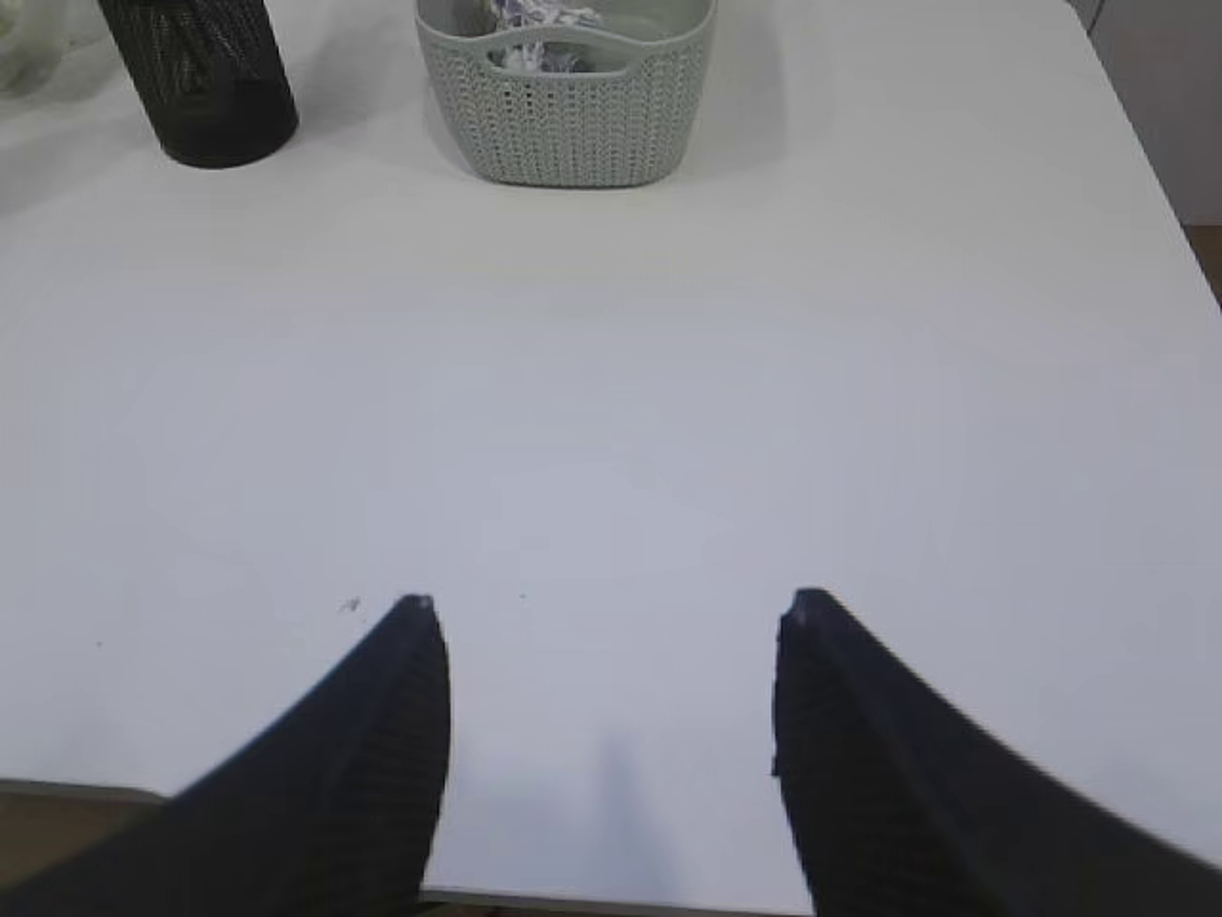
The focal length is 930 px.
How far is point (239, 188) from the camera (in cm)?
52.1
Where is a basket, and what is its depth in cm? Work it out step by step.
Pixel: (568, 86)
Edge pixels: (434, 94), (701, 94)
Size in the image = 701 − 434 = 267 px
Physical size ≈ 13.7 cm
Depth = focal length × physical size ÷ size in the image = 930 × 13.7 ÷ 267 = 47.7 cm
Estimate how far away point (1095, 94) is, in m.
0.568
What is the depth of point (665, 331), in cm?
45.3
